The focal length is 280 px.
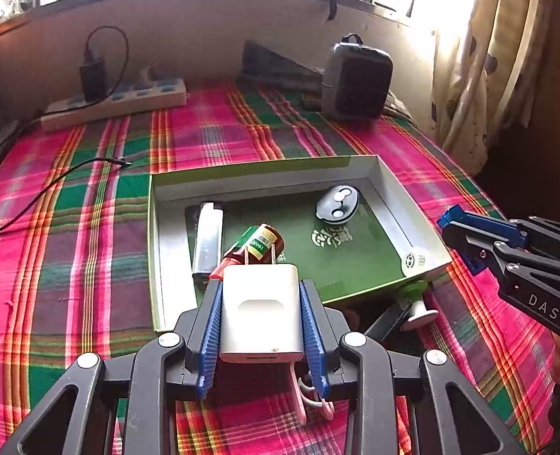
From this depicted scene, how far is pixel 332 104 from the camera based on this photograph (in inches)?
15.74

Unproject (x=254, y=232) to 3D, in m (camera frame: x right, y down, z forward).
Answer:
(-0.018, 0.004, 0.199)

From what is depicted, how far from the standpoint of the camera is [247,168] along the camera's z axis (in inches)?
9.93

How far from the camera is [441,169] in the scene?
388 mm

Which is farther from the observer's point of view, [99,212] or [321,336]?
[99,212]

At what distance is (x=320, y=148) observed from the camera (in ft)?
1.176

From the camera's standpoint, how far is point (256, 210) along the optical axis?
0.844 feet

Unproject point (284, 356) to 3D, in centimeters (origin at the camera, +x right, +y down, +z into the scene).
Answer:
(0.3, 5.2, 10.2)

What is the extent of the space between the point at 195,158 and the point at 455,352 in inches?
13.26

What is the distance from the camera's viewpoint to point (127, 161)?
0.920 feet

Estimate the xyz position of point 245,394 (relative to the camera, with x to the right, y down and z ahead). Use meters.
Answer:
(-0.020, 0.108, 0.153)

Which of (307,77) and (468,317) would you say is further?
(307,77)

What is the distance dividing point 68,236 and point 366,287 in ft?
0.899

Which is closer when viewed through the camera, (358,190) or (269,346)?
(269,346)

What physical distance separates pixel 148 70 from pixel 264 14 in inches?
9.58

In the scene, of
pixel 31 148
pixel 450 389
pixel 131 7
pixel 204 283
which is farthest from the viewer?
pixel 131 7

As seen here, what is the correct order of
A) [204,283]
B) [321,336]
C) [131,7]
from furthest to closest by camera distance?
[131,7] > [204,283] > [321,336]

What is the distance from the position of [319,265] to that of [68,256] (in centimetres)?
22.2

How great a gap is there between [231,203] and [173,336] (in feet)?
0.623

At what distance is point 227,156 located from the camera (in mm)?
313

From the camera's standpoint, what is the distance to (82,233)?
208 mm

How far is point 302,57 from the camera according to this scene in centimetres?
49.7

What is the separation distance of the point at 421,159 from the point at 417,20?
1.470 ft
